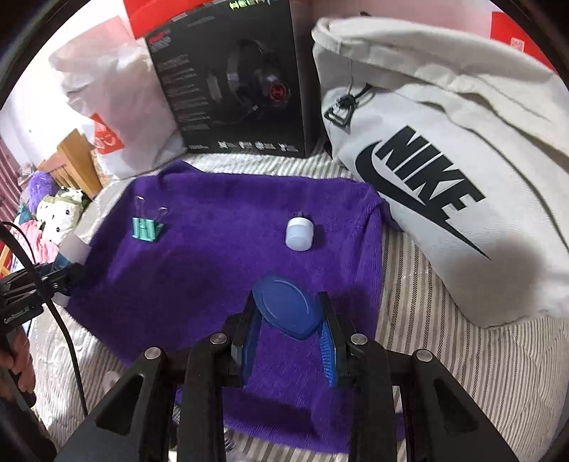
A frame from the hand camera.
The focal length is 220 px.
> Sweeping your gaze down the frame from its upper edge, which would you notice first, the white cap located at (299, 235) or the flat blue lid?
the white cap
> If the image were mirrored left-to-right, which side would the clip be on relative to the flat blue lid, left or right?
right
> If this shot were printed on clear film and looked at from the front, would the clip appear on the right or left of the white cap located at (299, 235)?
left
